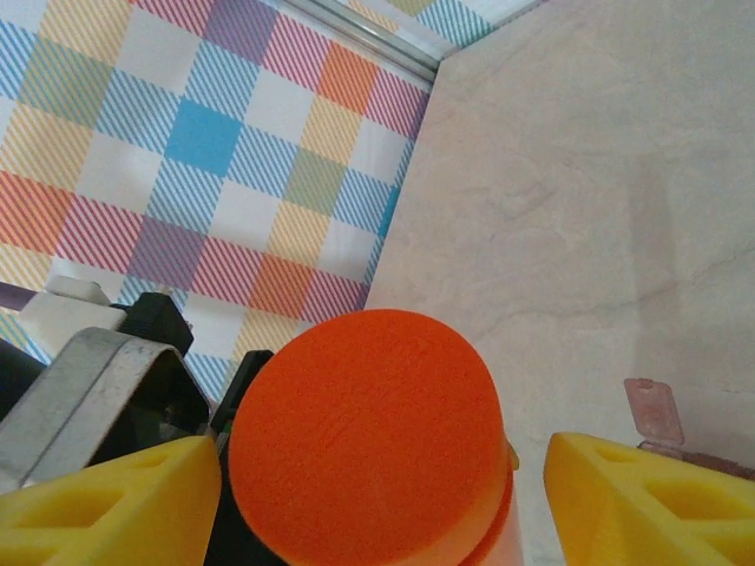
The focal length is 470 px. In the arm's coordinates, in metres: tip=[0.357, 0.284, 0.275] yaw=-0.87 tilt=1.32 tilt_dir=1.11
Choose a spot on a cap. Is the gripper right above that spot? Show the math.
Cap: at (366, 436)
Going straight down, the gripper lands at: (379, 459)
Offset right in the image: about 0.014 m, after correcting for the viewing angle (in raw pixels, the point is left of the landing spot)
Offset up in the image: about -0.002 m
Image right, in the arm's axes = (cos(yaw), sin(yaw)) = (cos(-0.87), sin(-0.87)) = (0.645, -0.764)
Image up, in the arm's axes = (-sin(yaw), cos(yaw)) = (0.764, 0.645)
Move = offset right * image right + offset up * image up = 0.014 * (0.645, -0.764) + (-0.002) * (0.764, 0.645) = (0.008, -0.012) m
Target = tip + move = (0.357, 0.284) + (0.008, -0.012) = (0.365, 0.272) m
Distance to move = sqrt(0.008^2 + (-0.012)^2) = 0.014 m
Lined up (within 0.02 m)? 0.014 < 0.02, so yes
